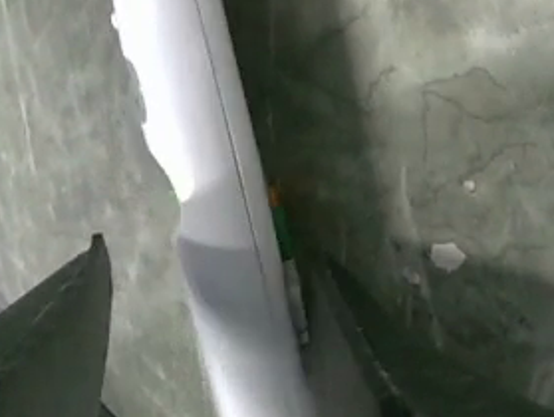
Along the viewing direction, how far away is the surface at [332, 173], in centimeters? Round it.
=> 15 cm.
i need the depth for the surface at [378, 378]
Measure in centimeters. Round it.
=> 9 cm.
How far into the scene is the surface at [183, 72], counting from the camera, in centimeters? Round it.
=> 13 cm.
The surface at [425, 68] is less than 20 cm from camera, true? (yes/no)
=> Yes.
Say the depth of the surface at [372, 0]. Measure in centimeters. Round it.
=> 13 cm.
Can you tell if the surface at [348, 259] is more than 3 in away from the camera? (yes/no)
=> Yes.
